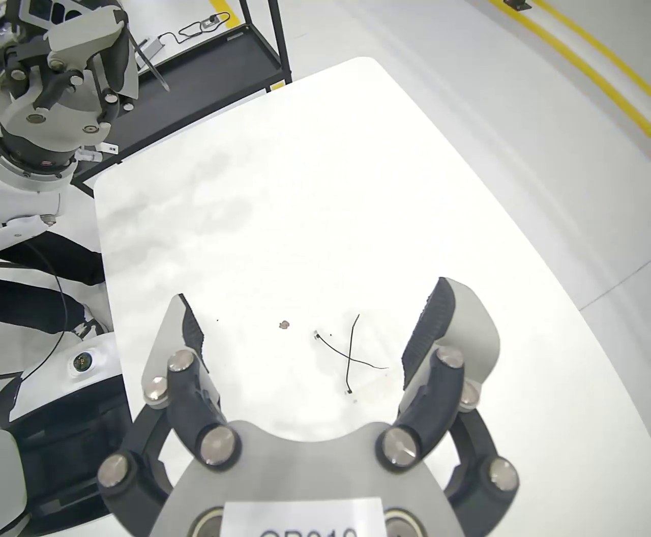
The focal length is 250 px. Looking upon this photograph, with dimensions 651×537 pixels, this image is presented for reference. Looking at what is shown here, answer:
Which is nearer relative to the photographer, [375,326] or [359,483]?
[359,483]

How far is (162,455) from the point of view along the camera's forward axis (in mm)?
291

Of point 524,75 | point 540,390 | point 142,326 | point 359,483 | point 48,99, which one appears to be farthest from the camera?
point 524,75

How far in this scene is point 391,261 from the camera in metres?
0.334

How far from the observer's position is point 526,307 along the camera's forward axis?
29.5cm

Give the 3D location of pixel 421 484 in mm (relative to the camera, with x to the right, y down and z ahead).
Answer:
(24, 49, 52)

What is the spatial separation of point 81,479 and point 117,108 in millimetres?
785

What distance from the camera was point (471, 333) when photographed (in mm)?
77

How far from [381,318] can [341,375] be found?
0.280 feet

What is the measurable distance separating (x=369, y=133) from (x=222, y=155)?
254 millimetres

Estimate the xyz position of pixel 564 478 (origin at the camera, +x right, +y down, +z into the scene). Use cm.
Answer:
(27.8, 23.3, 23.5)

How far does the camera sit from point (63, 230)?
1110 millimetres

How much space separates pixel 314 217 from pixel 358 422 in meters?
0.270

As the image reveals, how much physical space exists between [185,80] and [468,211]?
37.09 inches

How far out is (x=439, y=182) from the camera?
1.188 feet

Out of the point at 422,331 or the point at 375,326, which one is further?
the point at 375,326

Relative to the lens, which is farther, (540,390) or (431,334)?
(540,390)

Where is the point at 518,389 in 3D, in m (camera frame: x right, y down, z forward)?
(0.237, 0.143, 0.270)

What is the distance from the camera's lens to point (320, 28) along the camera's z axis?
136.7 centimetres

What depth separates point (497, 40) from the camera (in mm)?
1216

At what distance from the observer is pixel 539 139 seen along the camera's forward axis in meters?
1.016

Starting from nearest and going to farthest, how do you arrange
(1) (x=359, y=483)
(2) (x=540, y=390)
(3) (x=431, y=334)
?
(1) (x=359, y=483) < (3) (x=431, y=334) < (2) (x=540, y=390)

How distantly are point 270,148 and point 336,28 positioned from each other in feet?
5.027
